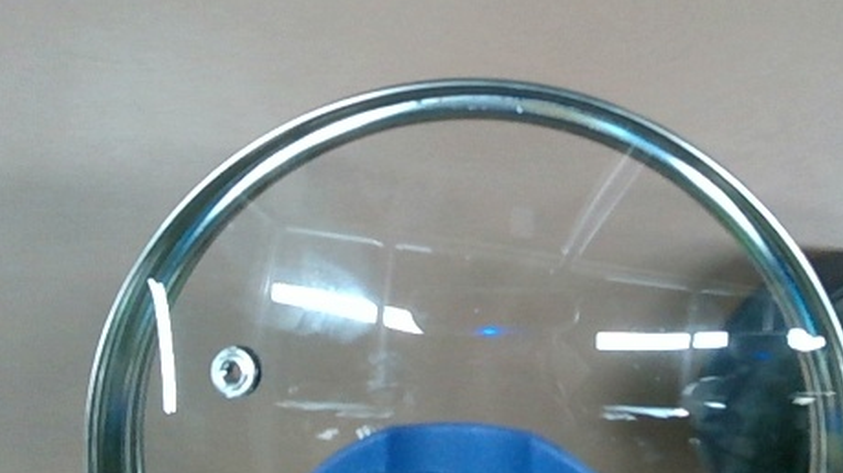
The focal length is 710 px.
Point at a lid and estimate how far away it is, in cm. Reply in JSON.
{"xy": [510, 253], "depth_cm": 34.2}
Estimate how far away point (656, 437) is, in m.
0.34
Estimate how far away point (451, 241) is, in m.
0.34
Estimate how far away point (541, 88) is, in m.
0.17
